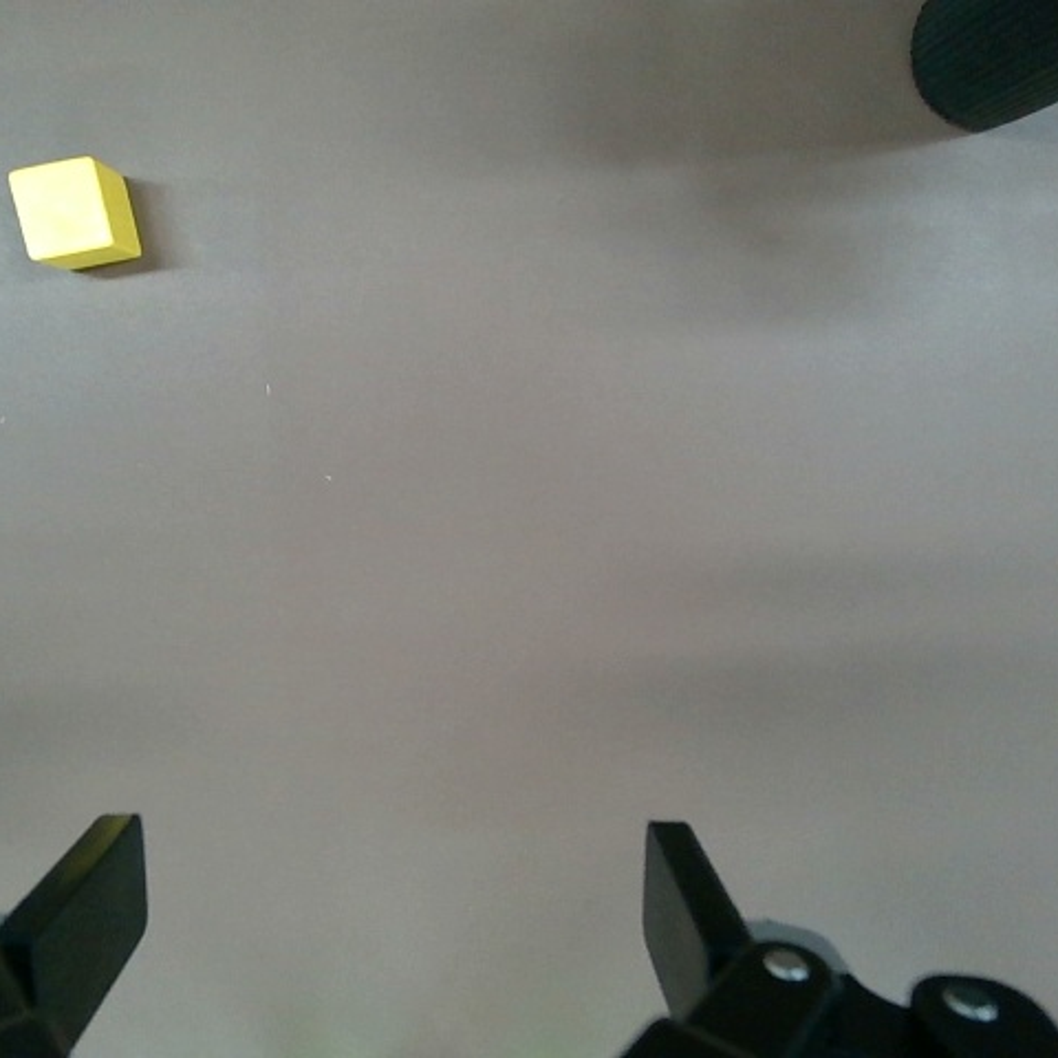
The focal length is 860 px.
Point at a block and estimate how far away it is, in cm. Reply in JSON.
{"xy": [73, 203], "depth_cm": 47.2}
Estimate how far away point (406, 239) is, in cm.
52.8
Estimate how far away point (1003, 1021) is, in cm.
9.2
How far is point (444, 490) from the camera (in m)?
0.559
